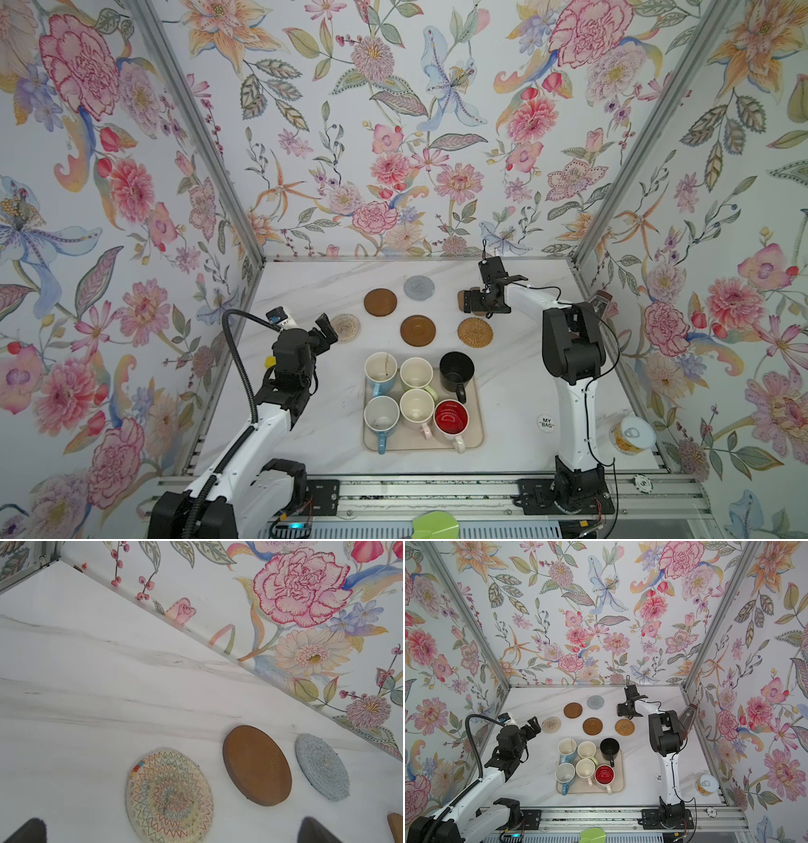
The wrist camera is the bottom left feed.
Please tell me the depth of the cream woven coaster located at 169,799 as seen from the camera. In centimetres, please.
28.7
